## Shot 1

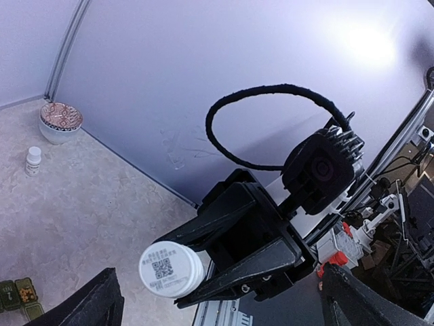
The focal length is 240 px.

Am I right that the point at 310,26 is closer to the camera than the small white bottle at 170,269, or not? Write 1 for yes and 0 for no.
0
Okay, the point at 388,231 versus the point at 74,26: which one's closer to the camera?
the point at 74,26
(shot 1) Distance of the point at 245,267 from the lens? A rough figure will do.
approx. 13 cm
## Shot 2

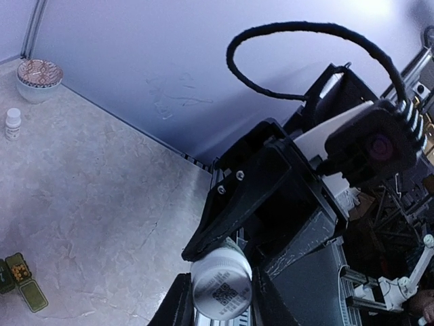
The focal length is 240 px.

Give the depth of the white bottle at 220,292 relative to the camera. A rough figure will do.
approx. 8 cm
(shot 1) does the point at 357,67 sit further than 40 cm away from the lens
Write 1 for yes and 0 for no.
1
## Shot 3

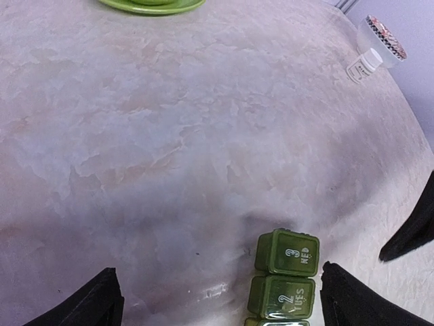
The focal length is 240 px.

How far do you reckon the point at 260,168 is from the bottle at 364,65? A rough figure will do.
approx. 27 cm
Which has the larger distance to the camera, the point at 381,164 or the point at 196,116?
the point at 381,164
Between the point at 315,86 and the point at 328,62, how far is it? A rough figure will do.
approx. 9 cm
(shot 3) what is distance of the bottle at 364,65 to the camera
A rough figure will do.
approx. 30 cm
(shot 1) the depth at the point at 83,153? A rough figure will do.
approx. 57 cm
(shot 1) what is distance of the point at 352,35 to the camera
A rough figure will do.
approx. 51 cm
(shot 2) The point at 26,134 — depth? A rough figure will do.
approx. 38 cm
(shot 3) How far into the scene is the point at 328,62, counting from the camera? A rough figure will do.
approx. 32 cm
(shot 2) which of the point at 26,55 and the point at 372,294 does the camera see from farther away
the point at 372,294
